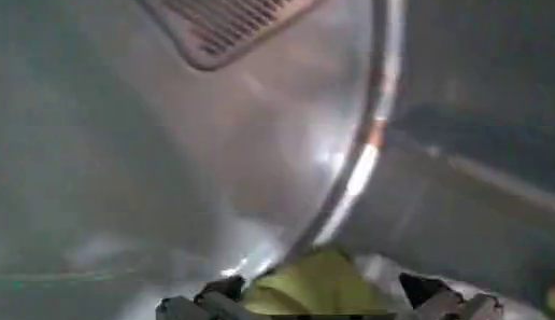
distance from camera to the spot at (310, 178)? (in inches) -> 17.2
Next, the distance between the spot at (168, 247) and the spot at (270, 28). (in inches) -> 10.3
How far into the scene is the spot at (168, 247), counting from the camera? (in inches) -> 16.0
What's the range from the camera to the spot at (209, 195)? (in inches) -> 15.8
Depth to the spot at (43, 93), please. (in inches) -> 12.0
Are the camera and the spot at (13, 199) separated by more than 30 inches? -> no
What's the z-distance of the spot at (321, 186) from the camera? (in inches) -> 17.5
